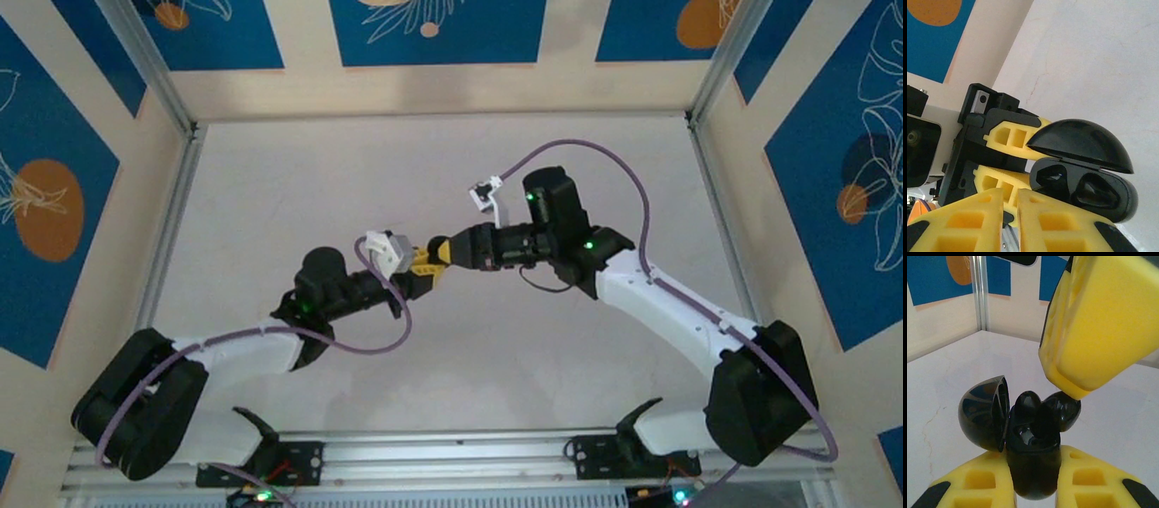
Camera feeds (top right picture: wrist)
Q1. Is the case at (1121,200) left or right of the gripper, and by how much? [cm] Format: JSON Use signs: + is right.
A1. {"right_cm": 4.3}

